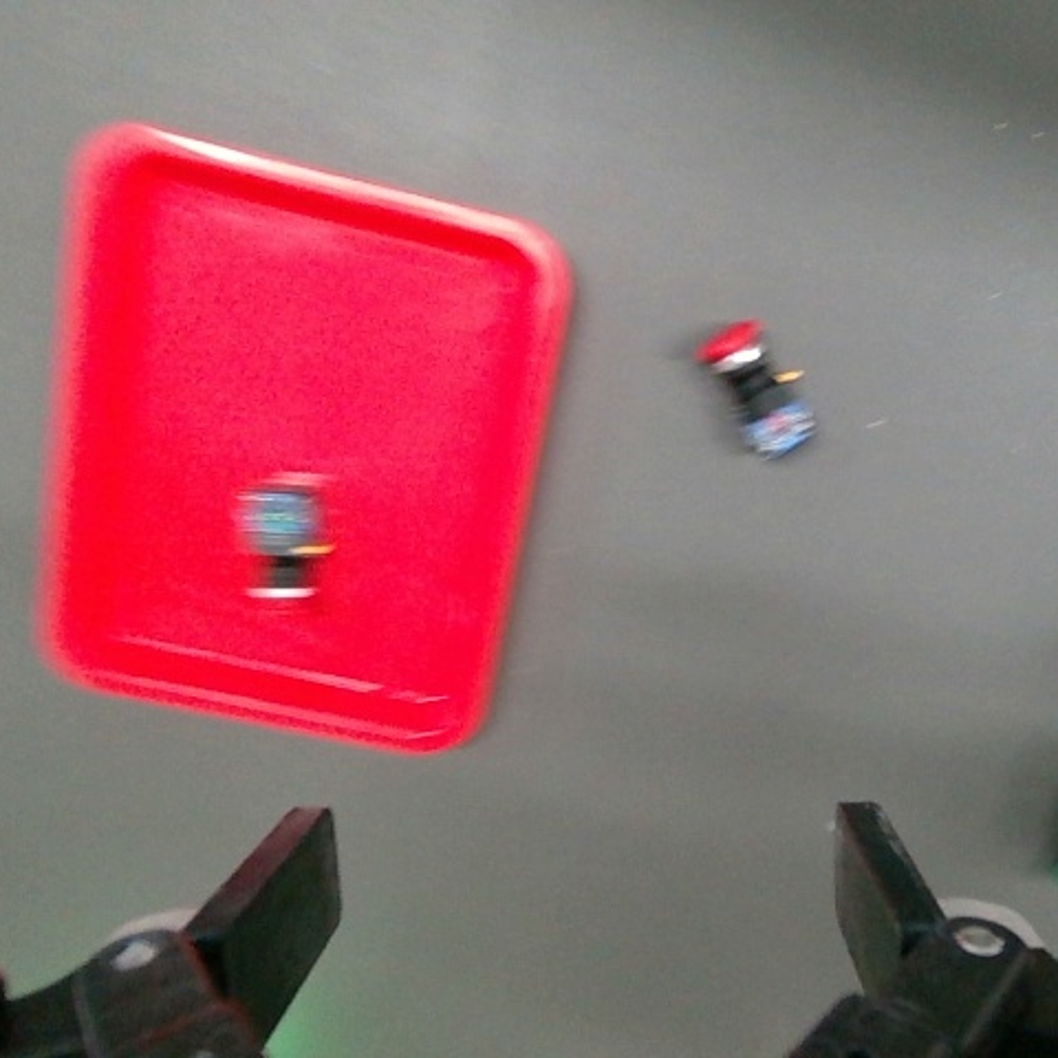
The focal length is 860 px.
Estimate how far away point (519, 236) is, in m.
0.479
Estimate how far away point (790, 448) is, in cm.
51.7
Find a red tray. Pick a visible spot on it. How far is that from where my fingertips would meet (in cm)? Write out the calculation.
Where the fingertips would meet: at (590, 861), depth ≈ 16.4 cm
Red tray: at (272, 318), depth ≈ 50.4 cm
Forward = object depth − fingertip depth = 50.4 − 16.4 = 34.0 cm
Right of the fingertips ≈ -21.0 cm
Down from the fingertips ≈ -19.3 cm
Straight-line distance = √(forward² + right² + down²) = √(34.0² + (-21.0)² + (-19.3)²) = 44.4 cm
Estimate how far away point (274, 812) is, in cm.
58.6
